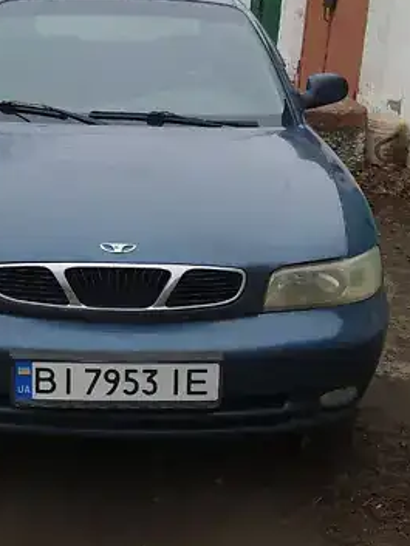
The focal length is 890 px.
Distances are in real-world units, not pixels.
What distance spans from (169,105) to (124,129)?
1.08ft

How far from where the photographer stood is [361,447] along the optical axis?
11.0 feet

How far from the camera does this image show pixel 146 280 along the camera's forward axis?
102 inches

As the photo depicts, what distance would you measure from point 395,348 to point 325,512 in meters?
1.42

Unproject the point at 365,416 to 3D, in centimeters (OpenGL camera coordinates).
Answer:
(61, -55, -360)

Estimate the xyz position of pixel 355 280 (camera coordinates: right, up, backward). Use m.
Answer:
(0.45, -0.02, -2.80)

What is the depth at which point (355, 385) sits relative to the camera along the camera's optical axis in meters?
2.82

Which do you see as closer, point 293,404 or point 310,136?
point 293,404

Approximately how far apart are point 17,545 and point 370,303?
1292 mm

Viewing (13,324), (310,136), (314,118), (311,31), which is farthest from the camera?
(311,31)

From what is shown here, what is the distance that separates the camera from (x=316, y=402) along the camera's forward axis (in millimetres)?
2765

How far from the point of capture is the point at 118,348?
2539mm

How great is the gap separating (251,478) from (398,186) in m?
4.44

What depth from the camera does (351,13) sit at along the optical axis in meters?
9.37

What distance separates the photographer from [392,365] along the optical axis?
408 cm

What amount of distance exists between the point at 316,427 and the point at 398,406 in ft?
3.31

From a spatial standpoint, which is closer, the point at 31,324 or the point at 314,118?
the point at 31,324

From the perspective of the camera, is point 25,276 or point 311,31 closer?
point 25,276

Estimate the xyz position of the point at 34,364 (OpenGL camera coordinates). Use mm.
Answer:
(-481, -256, -2525)

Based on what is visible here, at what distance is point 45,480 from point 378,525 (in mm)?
1073

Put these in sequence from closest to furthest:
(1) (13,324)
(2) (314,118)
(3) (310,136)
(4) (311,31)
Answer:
(1) (13,324)
(3) (310,136)
(2) (314,118)
(4) (311,31)

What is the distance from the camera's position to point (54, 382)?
2546 mm

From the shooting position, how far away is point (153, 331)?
2.59 meters
